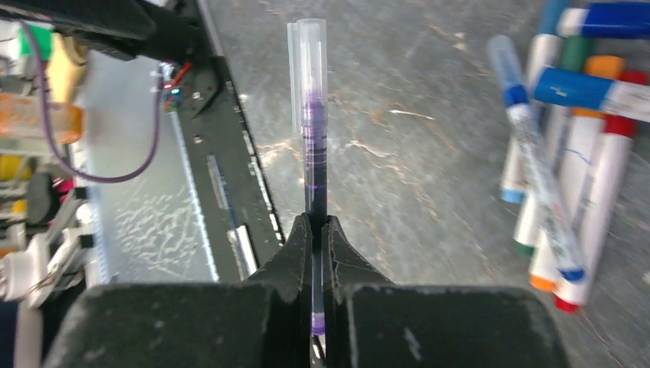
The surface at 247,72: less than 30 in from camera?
yes
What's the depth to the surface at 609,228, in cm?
About 16.7 cm.
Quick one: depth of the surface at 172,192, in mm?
453 mm.
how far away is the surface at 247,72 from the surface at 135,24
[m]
Roughly 0.115 m.
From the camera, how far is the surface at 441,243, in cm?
About 22.1 cm.
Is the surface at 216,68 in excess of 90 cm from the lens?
no
